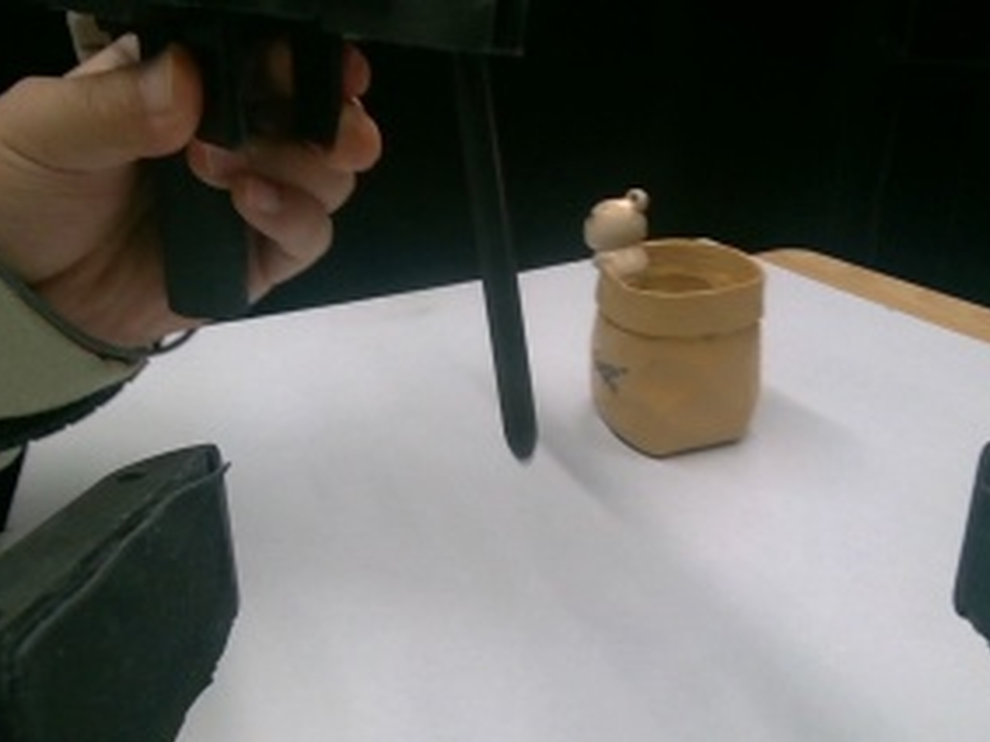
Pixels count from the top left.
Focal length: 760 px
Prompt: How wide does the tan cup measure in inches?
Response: 2.8 in

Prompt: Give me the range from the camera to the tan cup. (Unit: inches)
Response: 12.1 in

